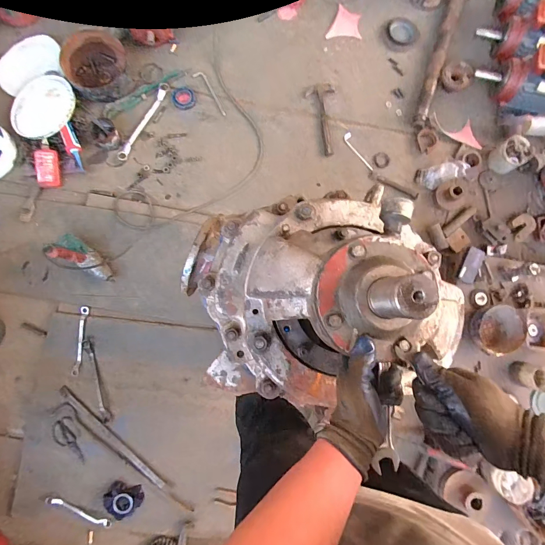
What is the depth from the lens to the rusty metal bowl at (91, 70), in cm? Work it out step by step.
Edge pixels: (95, 30), (95, 102)
True span across the view ≈ 30.2 cm
Span in the image = 102 - 30 = 72 px
Focal length ≈ 330 px
Depth = focal length * true span / span in the image = 330 * 30.2 / 72 = 138.4 cm
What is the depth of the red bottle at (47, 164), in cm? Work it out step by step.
Edge pixels: (43, 145), (49, 188)
True span across the view ≈ 17.7 cm
Span in the image = sqrt((49 - 43)^2 + (188 - 145)^2) = 43 px
Depth = focal length * true span / span in the image = 330 * 17.7 / 43 = 135.8 cm
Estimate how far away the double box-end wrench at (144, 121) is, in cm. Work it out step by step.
Edge pixels: (167, 84), (119, 161)
True span across the view ≈ 38.7 cm
Span in the image = sqrt((167 - 119)^2 + (161 - 84)^2) = 91 px
Depth = focal length * true span / span in the image = 330 * 38.7 / 91 = 140.3 cm
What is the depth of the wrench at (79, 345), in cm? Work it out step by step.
Edge pixels: (85, 305), (76, 376)
True span across the view ≈ 27.2 cm
Span in the image = sqrt((85 - 76)^2 + (376 - 305)^2) = 72 px
Depth = focal length * true span / span in the image = 330 * 27.2 / 72 = 124.7 cm
